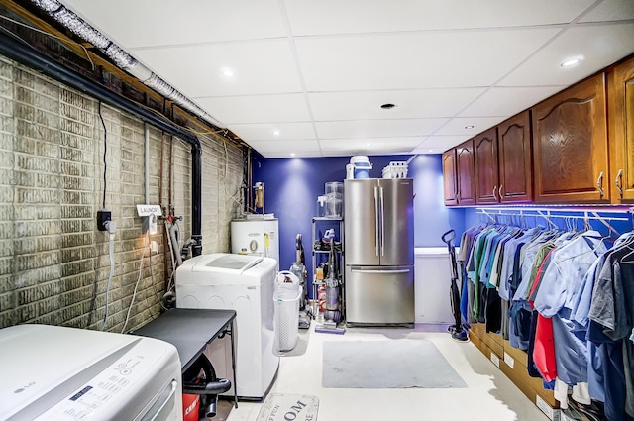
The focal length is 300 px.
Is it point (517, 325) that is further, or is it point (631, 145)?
point (517, 325)

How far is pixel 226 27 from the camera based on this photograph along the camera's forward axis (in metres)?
1.29

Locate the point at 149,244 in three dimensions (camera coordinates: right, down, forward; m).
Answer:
(-1.13, 0.23, 2.02)

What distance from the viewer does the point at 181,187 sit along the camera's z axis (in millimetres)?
2494

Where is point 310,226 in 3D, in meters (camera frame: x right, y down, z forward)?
(-0.10, 0.23, 4.42)

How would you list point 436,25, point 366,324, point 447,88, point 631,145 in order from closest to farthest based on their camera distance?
point 436,25
point 631,145
point 447,88
point 366,324

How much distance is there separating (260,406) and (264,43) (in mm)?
2410

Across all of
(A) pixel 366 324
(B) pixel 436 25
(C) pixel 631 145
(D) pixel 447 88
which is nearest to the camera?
(B) pixel 436 25

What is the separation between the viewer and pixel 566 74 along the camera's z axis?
5.77 ft

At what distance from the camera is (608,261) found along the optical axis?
1.50m

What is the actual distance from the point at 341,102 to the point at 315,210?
2.36 metres

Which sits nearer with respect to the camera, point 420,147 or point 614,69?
point 614,69

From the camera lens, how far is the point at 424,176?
14.0 feet

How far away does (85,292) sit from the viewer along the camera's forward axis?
1536 mm

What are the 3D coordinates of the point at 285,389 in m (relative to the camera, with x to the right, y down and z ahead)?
(-0.26, 1.47, 2.45)

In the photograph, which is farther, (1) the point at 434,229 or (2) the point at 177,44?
(1) the point at 434,229

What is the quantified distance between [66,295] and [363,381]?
223 centimetres

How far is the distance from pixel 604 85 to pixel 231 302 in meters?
2.65

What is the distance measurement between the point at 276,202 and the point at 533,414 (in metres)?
3.53

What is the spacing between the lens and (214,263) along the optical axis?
2.32 meters

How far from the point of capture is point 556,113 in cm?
202

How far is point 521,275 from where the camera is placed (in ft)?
7.15

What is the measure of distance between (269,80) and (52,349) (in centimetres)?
160
